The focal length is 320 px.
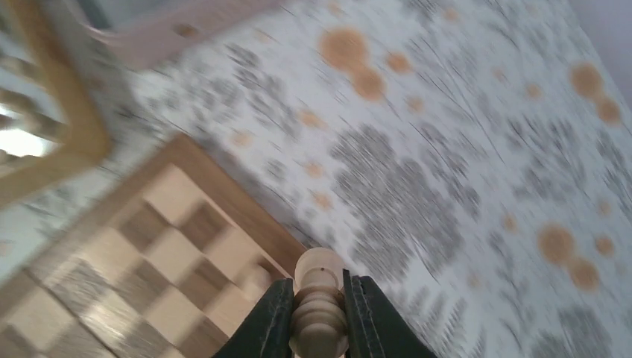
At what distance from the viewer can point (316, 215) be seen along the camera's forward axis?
28.0 cm

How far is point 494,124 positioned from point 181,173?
11.58 inches

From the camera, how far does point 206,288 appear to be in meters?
0.237

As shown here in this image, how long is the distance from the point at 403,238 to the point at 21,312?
0.292 metres

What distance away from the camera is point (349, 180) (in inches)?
11.36

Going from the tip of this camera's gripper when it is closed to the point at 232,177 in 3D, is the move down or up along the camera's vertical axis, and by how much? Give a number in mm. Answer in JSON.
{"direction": "up", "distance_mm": 37}

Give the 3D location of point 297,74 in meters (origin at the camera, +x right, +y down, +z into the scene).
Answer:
(-0.018, -0.098, 0.295)

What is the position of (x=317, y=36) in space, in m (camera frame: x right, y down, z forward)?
(0.000, -0.138, 0.302)

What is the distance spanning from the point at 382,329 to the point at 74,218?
28.2cm

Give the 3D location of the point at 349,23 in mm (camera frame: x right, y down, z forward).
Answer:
(31, -153, 309)

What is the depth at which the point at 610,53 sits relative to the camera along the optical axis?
0.345 metres

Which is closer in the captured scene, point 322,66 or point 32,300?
point 32,300

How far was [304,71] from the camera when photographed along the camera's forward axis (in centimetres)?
29.6

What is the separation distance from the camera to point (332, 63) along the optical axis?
30.1 cm

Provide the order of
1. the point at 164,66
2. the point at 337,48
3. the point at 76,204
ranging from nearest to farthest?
the point at 76,204, the point at 164,66, the point at 337,48

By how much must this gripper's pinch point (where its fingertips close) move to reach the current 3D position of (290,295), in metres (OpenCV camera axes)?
(-0.009, -0.003, -0.008)

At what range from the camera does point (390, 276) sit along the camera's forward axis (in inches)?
11.11

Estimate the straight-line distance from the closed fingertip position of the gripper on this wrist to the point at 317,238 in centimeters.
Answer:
18.3

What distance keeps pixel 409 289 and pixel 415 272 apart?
0.015 metres

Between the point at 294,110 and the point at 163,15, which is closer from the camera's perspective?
the point at 163,15

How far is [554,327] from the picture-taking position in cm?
29.8

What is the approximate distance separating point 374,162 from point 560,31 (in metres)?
0.261

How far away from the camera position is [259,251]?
0.246 m

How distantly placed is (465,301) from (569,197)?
6.06 inches

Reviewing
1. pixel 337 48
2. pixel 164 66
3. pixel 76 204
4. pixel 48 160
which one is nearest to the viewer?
pixel 48 160

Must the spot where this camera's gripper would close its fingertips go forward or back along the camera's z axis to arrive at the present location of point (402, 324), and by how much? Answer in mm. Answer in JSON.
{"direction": "back", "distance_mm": 31}

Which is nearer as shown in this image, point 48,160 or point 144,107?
point 48,160
